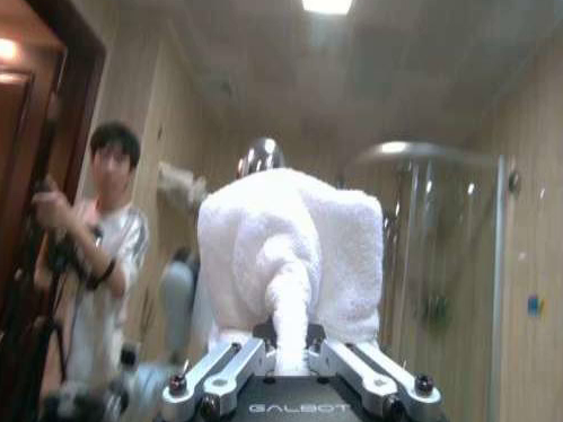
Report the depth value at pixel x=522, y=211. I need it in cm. ~172.3cm
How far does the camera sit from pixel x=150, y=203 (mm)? ~1989mm
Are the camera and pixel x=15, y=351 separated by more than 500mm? Yep
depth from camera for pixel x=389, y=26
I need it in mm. ~1809mm
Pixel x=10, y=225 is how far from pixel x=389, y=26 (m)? ~1.965m
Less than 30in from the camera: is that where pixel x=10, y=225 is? Nope
